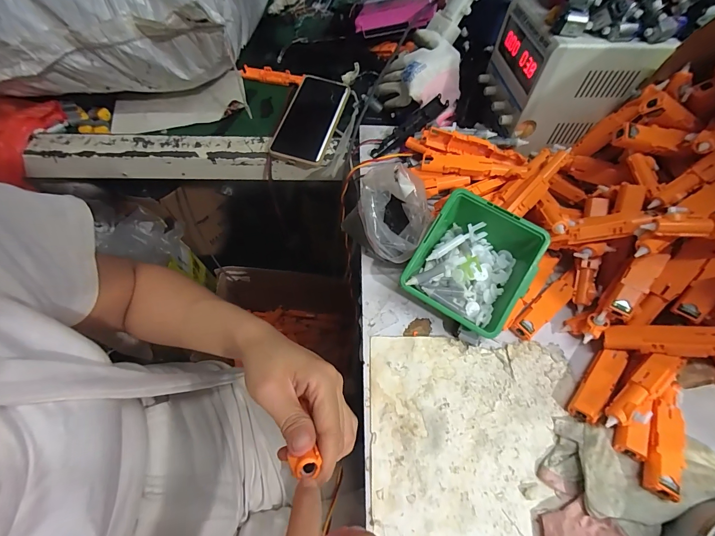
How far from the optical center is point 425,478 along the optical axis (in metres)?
0.304

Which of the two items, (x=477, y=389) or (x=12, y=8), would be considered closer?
(x=477, y=389)

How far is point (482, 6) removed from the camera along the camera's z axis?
1.491ft

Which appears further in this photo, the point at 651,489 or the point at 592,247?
the point at 592,247

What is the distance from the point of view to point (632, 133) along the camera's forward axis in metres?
0.336

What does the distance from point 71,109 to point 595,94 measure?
2.343ft

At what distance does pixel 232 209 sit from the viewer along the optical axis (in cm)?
101.4

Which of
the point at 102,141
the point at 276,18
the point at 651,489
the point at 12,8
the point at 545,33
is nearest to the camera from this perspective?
the point at 651,489

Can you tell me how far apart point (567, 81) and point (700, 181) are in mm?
159

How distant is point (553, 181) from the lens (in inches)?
16.43

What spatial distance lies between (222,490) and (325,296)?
46.6 centimetres

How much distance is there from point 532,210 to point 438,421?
248 mm

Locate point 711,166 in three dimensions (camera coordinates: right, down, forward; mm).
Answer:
(336, -97, 320)

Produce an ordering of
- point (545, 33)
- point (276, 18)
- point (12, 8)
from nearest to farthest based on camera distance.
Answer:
point (545, 33)
point (12, 8)
point (276, 18)

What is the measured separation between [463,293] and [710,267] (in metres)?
0.216

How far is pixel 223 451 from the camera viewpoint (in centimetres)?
38.4

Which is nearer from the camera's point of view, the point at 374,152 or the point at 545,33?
the point at 545,33

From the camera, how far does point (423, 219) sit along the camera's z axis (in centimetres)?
36.6

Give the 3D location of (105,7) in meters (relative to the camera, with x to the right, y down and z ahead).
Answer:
(-0.283, -0.293, 0.377)

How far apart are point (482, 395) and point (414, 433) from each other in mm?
78

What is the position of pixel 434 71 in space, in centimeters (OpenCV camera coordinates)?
(10.3, -26.2, 44.9)

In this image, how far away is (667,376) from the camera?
0.995 ft

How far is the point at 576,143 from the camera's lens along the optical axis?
16.18 inches
